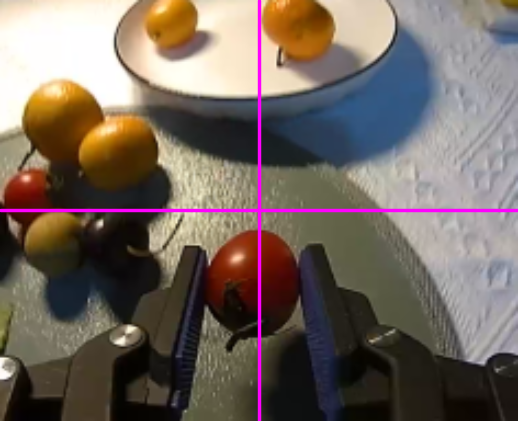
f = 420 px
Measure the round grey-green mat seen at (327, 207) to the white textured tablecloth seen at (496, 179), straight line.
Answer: It's about 3.5 inches.
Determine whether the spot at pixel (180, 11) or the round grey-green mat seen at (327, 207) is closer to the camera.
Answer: The round grey-green mat seen at (327, 207) is closer to the camera.
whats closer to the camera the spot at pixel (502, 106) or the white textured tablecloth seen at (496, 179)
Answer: The white textured tablecloth seen at (496, 179) is nearer the lens.
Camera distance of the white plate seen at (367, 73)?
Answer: 7.8 inches, roughly.
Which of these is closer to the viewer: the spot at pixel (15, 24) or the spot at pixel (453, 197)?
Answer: The spot at pixel (453, 197) is closer to the camera.
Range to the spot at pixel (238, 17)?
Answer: Somewhere near 10.9 inches.
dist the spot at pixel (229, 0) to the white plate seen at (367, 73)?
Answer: I'd say 5.8 inches.
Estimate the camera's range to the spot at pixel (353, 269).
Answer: It's about 6.4 inches away.
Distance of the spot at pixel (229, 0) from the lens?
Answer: Estimated at 11.3 inches.
